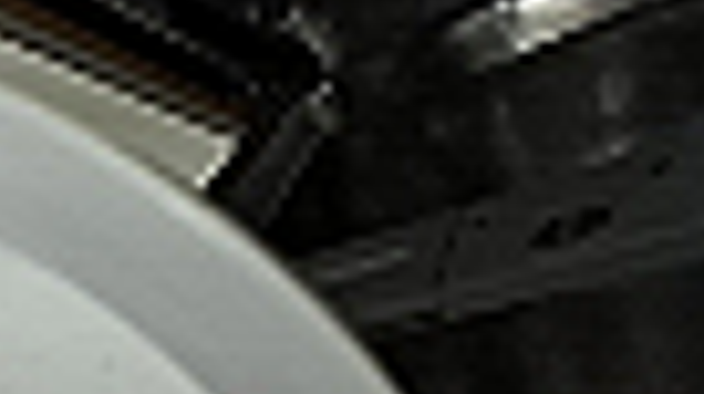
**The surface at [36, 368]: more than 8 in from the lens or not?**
No.

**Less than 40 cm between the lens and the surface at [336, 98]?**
No.

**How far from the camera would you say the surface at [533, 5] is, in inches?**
29 in.

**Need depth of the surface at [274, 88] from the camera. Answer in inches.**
33 in.

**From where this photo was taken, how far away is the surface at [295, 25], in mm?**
875 mm.

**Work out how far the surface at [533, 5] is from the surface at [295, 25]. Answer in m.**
0.23 m.

